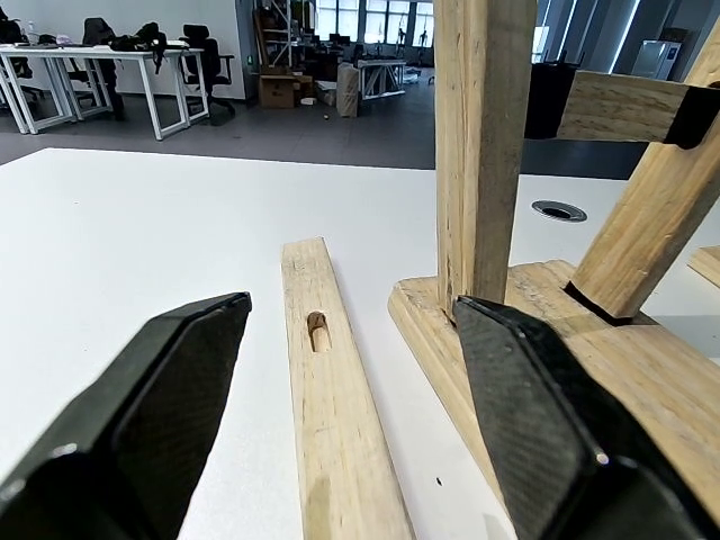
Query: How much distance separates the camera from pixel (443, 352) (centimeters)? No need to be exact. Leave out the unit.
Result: 18
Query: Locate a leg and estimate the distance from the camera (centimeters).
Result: (327, 372), 17 centimetres
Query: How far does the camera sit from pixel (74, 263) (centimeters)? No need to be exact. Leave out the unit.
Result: 27
